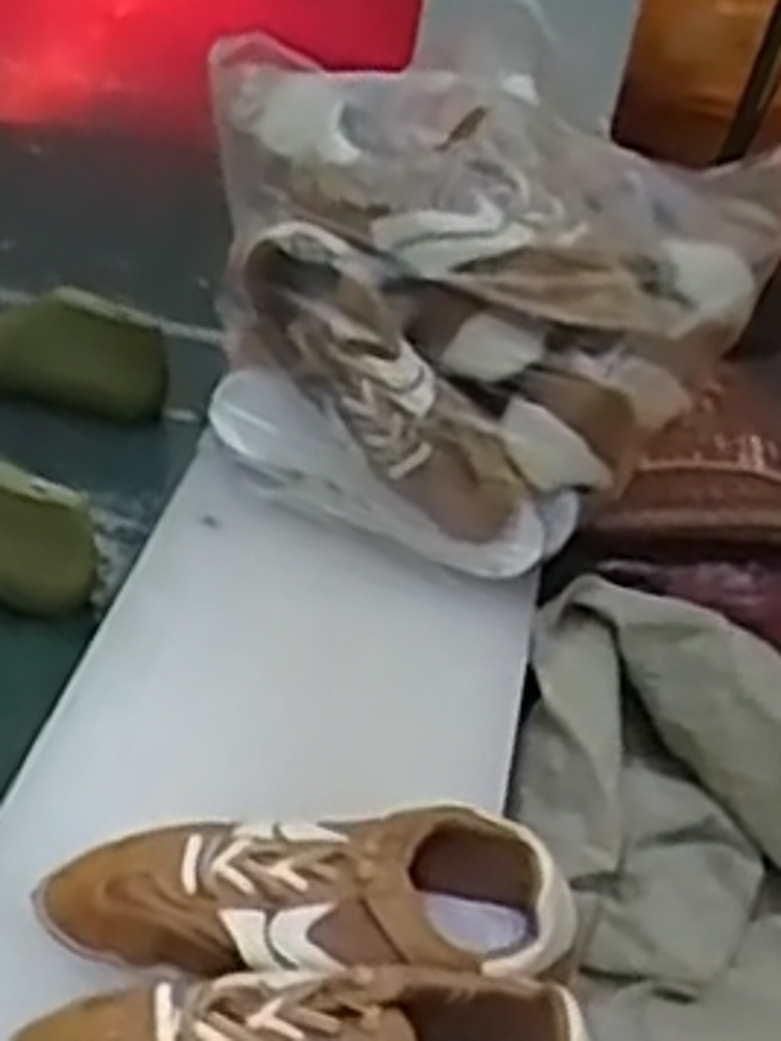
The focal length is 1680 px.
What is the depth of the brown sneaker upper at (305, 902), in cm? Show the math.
Endpoints: (37, 886), (572, 893)
True size ≈ 24.3 cm
Apparent size = √((572 - 37)² + (893 - 886)²) = 535 px
Depth = focal length × true size / apparent size = 1680 × 24.3 / 535 = 76.3 cm
